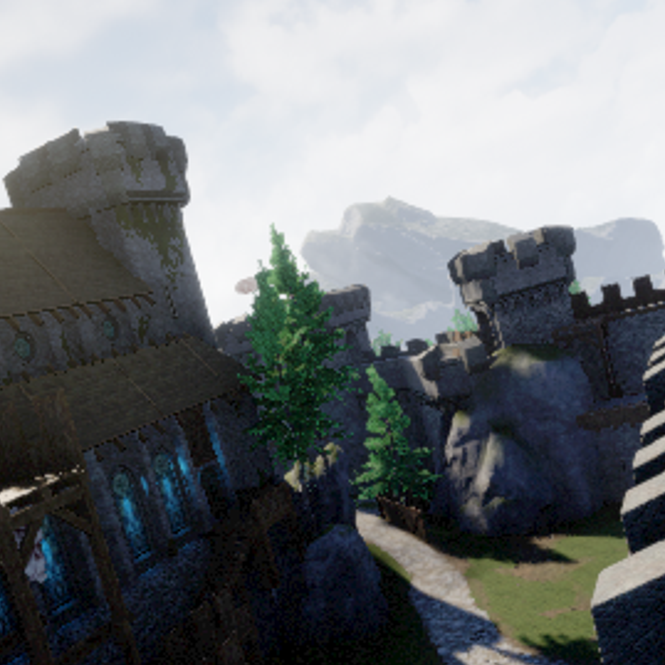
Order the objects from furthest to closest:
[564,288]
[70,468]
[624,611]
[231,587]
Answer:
[564,288] > [231,587] > [70,468] > [624,611]

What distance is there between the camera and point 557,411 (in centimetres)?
5176

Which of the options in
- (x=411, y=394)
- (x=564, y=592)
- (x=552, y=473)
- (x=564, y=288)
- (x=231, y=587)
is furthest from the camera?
(x=411, y=394)

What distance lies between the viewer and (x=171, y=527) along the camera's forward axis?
34.1m

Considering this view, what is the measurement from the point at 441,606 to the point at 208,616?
16.8 meters

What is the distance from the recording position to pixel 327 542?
124 feet

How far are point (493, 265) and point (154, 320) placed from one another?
79.0 feet

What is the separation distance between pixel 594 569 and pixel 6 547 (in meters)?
32.7

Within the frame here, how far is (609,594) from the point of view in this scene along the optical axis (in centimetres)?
1147

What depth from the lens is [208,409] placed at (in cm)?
3825

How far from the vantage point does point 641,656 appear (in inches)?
443

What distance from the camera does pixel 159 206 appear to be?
4477cm

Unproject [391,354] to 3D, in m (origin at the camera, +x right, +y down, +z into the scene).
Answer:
(4.98, 2.43, 73.07)

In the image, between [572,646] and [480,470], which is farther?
[480,470]

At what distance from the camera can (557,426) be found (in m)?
51.4

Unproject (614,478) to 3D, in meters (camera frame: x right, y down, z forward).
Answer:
(17.14, 9.38, 50.99)

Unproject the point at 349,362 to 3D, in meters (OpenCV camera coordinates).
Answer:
(1.22, 3.04, 72.09)

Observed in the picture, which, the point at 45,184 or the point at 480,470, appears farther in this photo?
the point at 480,470

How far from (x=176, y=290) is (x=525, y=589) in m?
24.6

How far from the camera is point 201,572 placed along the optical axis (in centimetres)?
3413

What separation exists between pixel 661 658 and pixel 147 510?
25.2 m

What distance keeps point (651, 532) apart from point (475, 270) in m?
41.0

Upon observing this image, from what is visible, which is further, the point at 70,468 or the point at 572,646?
the point at 572,646
